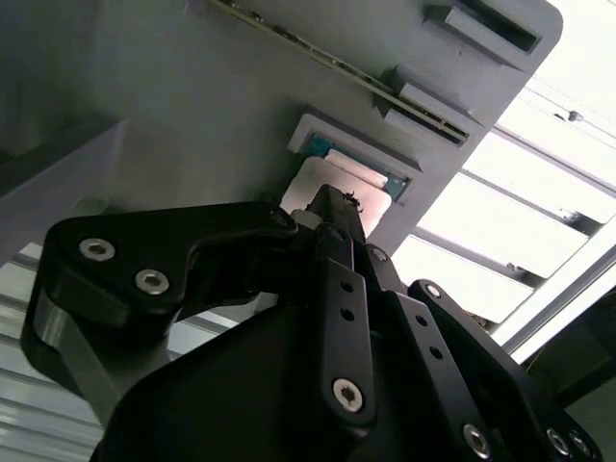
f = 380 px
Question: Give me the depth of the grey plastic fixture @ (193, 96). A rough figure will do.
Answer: The z-distance from the camera to the grey plastic fixture @ (193, 96) is 16 centimetres.

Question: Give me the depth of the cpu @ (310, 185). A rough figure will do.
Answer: The z-distance from the camera to the cpu @ (310, 185) is 16 centimetres.

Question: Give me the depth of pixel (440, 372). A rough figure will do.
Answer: The z-distance from the camera to pixel (440, 372) is 8 centimetres.

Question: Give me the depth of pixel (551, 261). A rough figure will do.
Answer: The z-distance from the camera to pixel (551, 261) is 20 centimetres.

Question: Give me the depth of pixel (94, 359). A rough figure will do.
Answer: The z-distance from the camera to pixel (94, 359) is 6 centimetres.

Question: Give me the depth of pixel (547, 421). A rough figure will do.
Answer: The z-distance from the camera to pixel (547, 421) is 8 centimetres.

